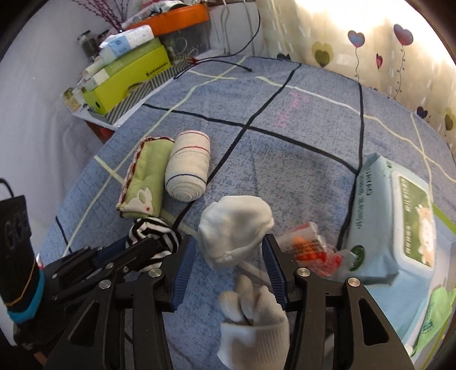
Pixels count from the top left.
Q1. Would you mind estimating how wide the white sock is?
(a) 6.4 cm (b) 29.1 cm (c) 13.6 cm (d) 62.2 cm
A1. (a)

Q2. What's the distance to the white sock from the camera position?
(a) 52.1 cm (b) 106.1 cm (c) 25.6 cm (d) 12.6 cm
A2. (d)

